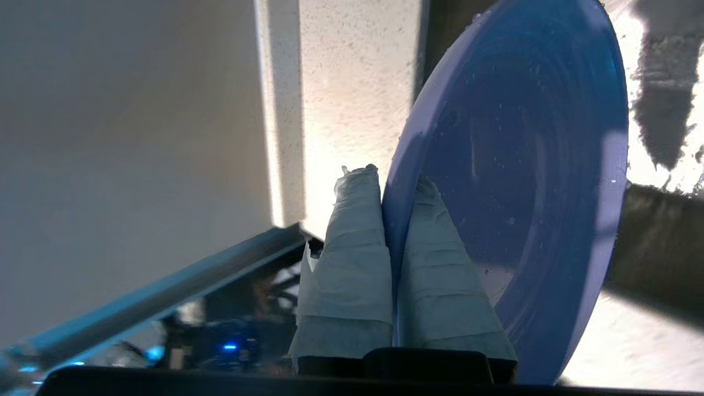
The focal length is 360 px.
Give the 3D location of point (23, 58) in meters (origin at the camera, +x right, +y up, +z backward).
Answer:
(-0.257, 0.110, -0.277)

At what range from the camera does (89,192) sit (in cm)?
34.1

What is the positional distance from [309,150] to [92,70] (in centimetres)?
22.9

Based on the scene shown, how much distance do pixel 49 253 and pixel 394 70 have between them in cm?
36.3

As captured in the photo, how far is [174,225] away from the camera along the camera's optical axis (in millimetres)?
411

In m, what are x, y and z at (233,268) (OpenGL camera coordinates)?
(-0.164, -0.096, -0.488)

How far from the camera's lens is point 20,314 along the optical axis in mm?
314

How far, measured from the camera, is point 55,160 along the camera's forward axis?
313mm

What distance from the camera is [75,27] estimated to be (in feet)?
0.957

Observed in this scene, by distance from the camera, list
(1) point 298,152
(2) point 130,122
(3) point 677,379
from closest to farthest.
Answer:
(3) point 677,379
(2) point 130,122
(1) point 298,152

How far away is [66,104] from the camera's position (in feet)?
1.001

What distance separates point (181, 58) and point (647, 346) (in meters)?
0.473

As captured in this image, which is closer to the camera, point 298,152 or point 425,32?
point 425,32

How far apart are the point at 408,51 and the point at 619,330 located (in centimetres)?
28.3

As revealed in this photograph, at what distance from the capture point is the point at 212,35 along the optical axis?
1.206 ft

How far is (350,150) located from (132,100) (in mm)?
221

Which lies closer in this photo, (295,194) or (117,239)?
(117,239)

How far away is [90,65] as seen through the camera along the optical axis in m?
0.308

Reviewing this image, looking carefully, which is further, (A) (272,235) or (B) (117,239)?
(A) (272,235)

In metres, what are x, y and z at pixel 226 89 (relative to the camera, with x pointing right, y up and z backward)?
(-0.142, 0.122, -0.398)

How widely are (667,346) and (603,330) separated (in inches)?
1.49

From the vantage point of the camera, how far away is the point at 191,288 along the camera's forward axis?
1.494 feet

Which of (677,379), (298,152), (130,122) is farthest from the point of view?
(298,152)
